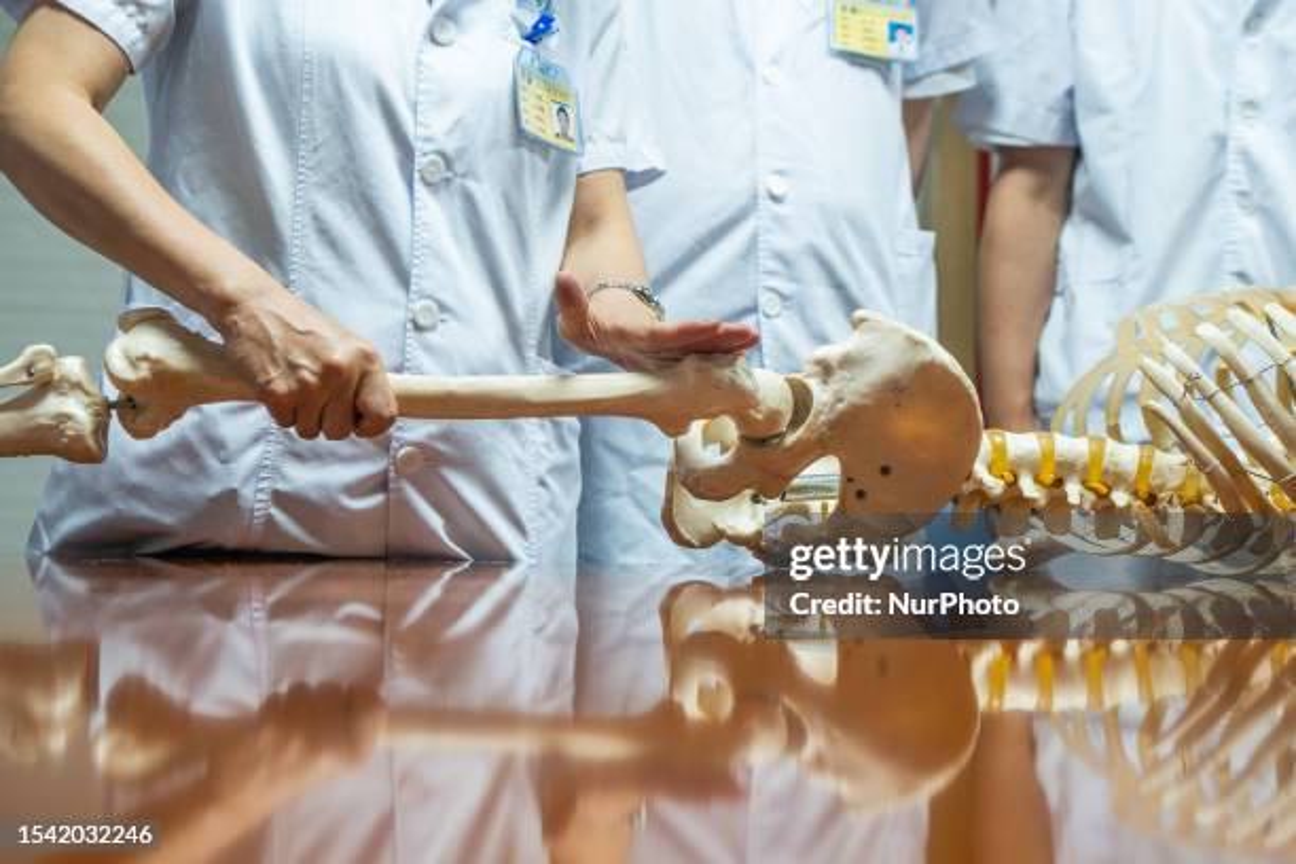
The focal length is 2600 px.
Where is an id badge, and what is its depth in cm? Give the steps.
Location: (547, 102)
Opposite edges: (526, 45), (570, 153)
Size in pixels = sqrt((570 - 526)^2 + (153 - 45)^2) = 117 px
True size ≈ 9.0 cm
Depth = focal length * true size / size in pixels = 2600 * 9.0 / 117 = 200.0 cm
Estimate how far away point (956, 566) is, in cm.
147.7
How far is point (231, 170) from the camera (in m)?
1.888
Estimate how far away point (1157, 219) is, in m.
2.532
